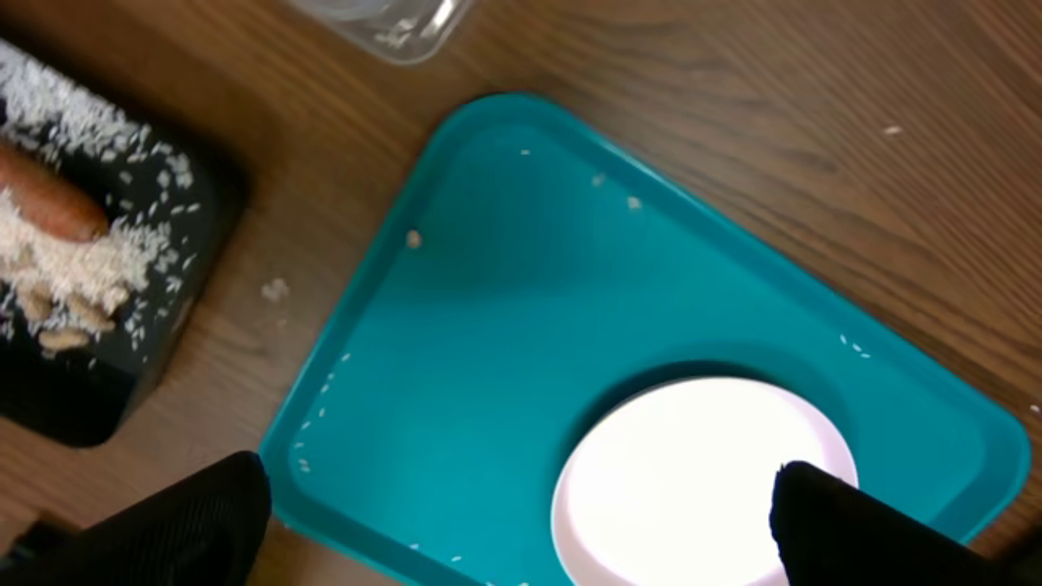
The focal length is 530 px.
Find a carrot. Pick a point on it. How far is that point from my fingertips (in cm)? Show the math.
Where the fingertips would meet: at (517, 482), depth ≈ 9.5 cm
Carrot: at (59, 192), depth ≈ 26.9 cm
Forward = object depth - fingertip depth = 26.9 - 9.5 = 17.4 cm
Right of the fingertips ≈ -23.7 cm
Down from the fingertips ≈ -8.6 cm
Distance = sqrt(forward^2 + right^2 + down^2) = sqrt(17.4^2 + (-23.7)^2 + (-8.6)^2) = 30.6 cm
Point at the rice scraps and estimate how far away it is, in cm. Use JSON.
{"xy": [82, 267], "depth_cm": 29.0}
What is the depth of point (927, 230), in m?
0.294
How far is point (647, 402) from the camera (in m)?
0.318
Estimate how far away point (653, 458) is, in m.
0.332
